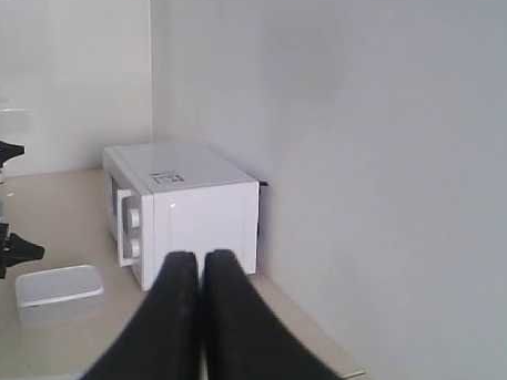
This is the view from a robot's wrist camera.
The distance from the white microwave located at x=182, y=205 to the translucent plastic tub located at x=60, y=294 is 32cm.
The distance from the camera to the translucent plastic tub is 117cm.
The length of the translucent plastic tub is about 18cm.
From where the picture was taken, the white microwave is about 124cm away.
